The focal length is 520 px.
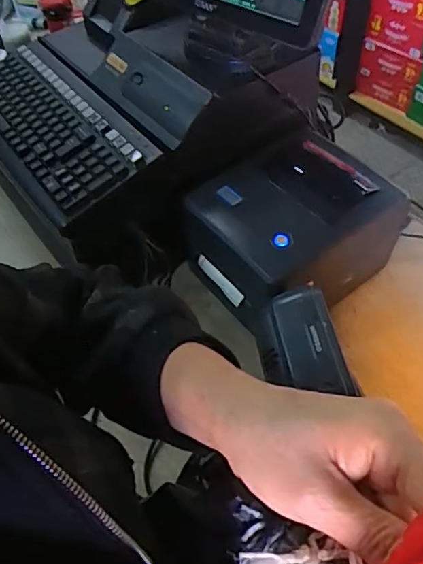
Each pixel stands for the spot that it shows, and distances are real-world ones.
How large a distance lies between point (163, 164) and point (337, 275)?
258 mm

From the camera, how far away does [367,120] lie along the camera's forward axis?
7.470 ft

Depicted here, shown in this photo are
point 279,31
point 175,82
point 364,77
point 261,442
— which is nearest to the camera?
point 261,442

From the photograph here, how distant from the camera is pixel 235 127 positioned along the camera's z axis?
0.658 metres

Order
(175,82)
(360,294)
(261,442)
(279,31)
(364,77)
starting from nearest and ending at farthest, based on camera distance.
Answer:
(261,442)
(279,31)
(175,82)
(360,294)
(364,77)

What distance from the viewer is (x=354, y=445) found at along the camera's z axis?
0.740 ft

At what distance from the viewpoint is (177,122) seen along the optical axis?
2.099 feet

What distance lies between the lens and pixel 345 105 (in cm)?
231.1

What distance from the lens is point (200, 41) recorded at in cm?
66.7

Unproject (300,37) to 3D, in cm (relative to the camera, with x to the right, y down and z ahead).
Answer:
(9.8, -26.9, 56.2)

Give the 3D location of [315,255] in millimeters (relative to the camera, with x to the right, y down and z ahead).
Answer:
(119, -31, 601)

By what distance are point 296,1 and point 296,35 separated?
0.034 m

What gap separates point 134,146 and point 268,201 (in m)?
0.184

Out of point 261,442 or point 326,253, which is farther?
point 326,253

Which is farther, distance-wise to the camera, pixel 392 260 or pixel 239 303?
pixel 392 260

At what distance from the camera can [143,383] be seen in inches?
13.00

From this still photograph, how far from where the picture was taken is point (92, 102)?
709 millimetres

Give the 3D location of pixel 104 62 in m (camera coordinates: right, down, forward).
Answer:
(-0.158, -0.322, 0.745)

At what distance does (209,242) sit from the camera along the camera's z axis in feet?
2.178

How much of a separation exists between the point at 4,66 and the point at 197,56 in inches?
13.42

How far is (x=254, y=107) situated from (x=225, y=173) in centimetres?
9.4

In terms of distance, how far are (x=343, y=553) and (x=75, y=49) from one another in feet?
2.673

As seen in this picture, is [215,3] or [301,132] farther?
[301,132]
